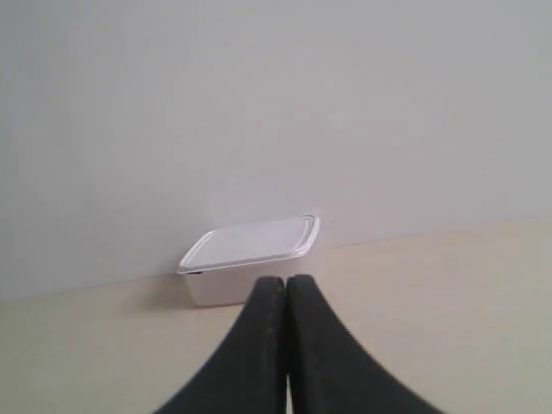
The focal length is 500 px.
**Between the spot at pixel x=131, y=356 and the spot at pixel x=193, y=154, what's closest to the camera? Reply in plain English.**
That would be the spot at pixel x=131, y=356.

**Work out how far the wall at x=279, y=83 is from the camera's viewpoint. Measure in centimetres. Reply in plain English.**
Around 69.7 cm.

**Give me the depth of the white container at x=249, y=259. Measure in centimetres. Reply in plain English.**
Looks like 66.5 cm.

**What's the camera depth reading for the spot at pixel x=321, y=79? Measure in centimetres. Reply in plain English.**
Close to 68.4 cm.

